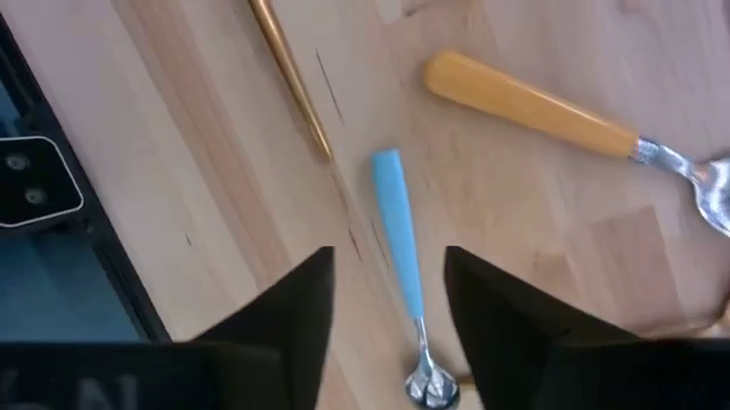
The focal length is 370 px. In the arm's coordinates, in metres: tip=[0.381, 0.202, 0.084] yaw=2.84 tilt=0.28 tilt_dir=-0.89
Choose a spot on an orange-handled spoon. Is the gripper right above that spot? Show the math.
Orange-handled spoon: at (536, 108)
Spot straight below the gripper: (422, 205)
Offset right in the image ≈ 0.048 m
Offset up in the image ≈ 0.046 m
Image right, in the arm's axes = (cos(yaw), sin(yaw)) = (cos(2.84), sin(2.84)) = (-0.955, 0.297)
Image up, in the arm's axes = (-sin(yaw), cos(yaw)) = (-0.297, -0.955)
Move = offset right × image right + offset up × image up = 0.048 × (-0.955, 0.297) + 0.046 × (-0.297, -0.955) = (-0.060, -0.030) m
New position = tip + move = (0.381, 0.202) + (-0.060, -0.030) = (0.321, 0.172) m
Length of the move = √((-0.060)² + (-0.030)²) = 0.067 m
Lined up (within 0.02 m)? 0.067 ≥ 0.02, so no
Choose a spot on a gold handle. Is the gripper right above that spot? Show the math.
Gold handle: at (291, 80)
Spot straight below the gripper: (422, 205)
Offset right in the image ≈ -0.065 m
Offset up in the image ≈ 0.060 m
Image right, in the arm's axes = (cos(yaw), sin(yaw)) = (cos(2.84), sin(2.84)) = (-0.955, 0.297)
Image up, in the arm's axes = (-sin(yaw), cos(yaw)) = (-0.297, -0.955)
Move = offset right × image right + offset up × image up = -0.065 × (-0.955, 0.297) + 0.060 × (-0.297, -0.955) = (0.044, -0.077) m
New position = tip + move = (0.381, 0.202) + (0.044, -0.077) = (0.425, 0.125) m
Length of the move = √(0.044² + (-0.077)²) = 0.089 m
Lined up (within 0.02 m)? 0.089 ≥ 0.02, so no
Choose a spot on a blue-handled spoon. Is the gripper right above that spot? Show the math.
Blue-handled spoon: at (399, 244)
Spot straight below the gripper: (422, 205)
Offset right in the image ≈ -0.010 m
Offset up in the image ≈ -0.020 m
Image right, in the arm's axes = (cos(yaw), sin(yaw)) = (cos(2.84), sin(2.84)) = (-0.955, 0.297)
Image up, in the arm's axes = (-sin(yaw), cos(yaw)) = (-0.297, -0.955)
Move = offset right × image right + offset up × image up = -0.010 × (-0.955, 0.297) + (-0.020) × (-0.297, -0.955) = (0.015, 0.016) m
New position = tip + move = (0.381, 0.202) + (0.015, 0.016) = (0.396, 0.218) m
Length of the move = √(0.015² + 0.016²) = 0.022 m
Lined up (within 0.02 m)? 0.022 ≥ 0.02, so no
